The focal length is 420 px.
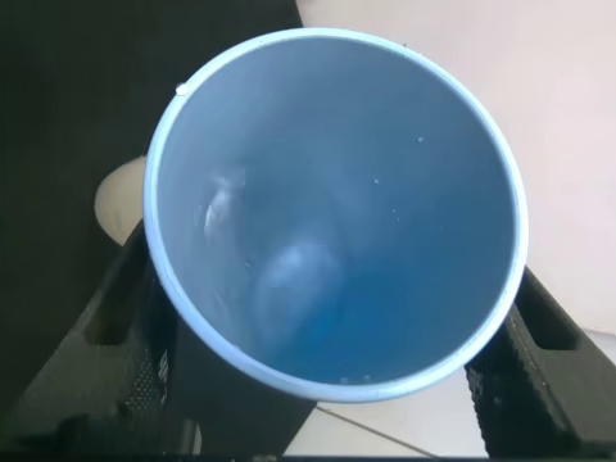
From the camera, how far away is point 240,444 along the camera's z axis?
1.304 ft

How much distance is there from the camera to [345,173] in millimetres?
124

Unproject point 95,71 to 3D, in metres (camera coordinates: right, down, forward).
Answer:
(-0.140, -0.105, 0.266)

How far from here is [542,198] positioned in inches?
17.41

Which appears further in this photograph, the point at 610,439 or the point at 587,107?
the point at 587,107

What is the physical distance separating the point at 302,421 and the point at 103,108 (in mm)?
385

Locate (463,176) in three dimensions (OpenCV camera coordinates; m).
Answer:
(0.036, -0.013, 0.099)

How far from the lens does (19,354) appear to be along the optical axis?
240 millimetres

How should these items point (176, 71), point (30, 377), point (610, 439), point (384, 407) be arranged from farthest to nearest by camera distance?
point (384, 407) > point (176, 71) > point (30, 377) > point (610, 439)

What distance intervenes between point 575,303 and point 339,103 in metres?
0.513

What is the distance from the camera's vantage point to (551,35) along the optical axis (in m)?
0.361

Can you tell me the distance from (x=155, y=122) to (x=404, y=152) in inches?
9.66

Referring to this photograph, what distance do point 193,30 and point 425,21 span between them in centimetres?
21.7

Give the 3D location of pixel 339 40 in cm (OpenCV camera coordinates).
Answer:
(0.7, -4.2, 9.2)

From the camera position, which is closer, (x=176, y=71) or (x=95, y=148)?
(x=95, y=148)

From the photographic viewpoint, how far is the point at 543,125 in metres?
0.401

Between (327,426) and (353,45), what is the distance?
458mm

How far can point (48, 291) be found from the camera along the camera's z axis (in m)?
0.251

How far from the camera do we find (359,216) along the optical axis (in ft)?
0.431

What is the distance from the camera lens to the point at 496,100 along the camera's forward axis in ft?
1.330

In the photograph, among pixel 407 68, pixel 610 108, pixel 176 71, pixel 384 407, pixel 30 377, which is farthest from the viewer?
pixel 384 407

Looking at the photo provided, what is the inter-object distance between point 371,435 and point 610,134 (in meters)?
0.368

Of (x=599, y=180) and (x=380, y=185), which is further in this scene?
(x=599, y=180)
